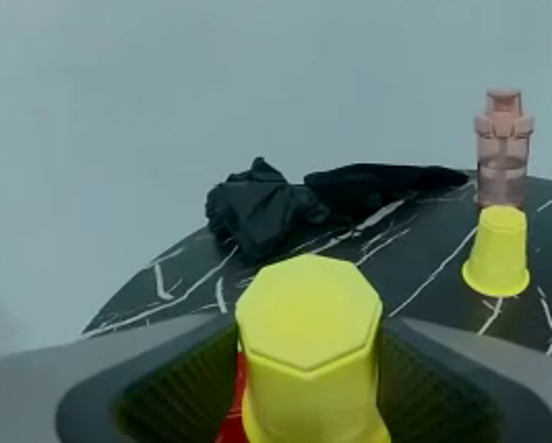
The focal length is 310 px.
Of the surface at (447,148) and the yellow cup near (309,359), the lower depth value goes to the yellow cup near (309,359).
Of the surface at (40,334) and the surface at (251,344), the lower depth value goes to the surface at (251,344).
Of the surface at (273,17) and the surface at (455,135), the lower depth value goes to the surface at (273,17).
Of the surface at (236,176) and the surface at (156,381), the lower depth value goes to the surface at (156,381).
